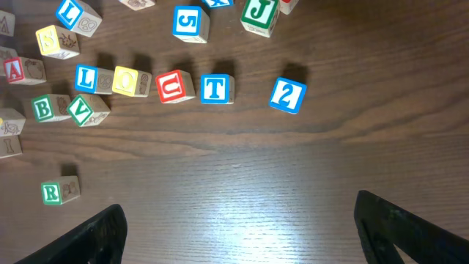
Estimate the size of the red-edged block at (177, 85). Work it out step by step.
True span ≈ 3.8 cm
Opposite edges: (158, 91), (192, 82)
Span in pixels = √((192 - 158)² + (91 - 82)²) = 35 px
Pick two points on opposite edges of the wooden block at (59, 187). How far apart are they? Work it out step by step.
True span ≈ 3.5 cm
Opposite edges: (57, 177), (63, 203)
Span in pixels = √((63 - 57)² + (203 - 177)²) = 27 px
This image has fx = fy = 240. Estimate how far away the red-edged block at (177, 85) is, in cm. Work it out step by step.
Depth = focal length · true span / span in pixels = 240 · 3.8 / 35 = 26.1 cm
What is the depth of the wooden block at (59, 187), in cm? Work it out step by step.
Depth = focal length · true span / span in pixels = 240 · 3.5 / 27 = 31.1 cm
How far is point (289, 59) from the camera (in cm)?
25.8
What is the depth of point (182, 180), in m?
0.30
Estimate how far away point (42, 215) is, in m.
0.36
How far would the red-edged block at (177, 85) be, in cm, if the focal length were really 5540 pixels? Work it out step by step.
Depth = focal length · true span / span in pixels = 5540 · 3.8 / 35 = 601.5 cm
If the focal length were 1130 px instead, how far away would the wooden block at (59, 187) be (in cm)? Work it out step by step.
Depth = focal length · true span / span in pixels = 1130 · 3.5 / 27 = 146.5 cm
